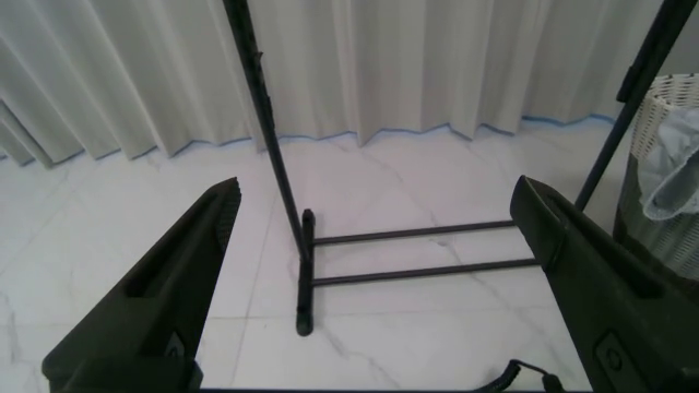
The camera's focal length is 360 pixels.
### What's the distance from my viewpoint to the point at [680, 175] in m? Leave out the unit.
0.58

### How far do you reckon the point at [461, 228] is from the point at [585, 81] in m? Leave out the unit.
0.78

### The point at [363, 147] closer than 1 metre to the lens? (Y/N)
N.

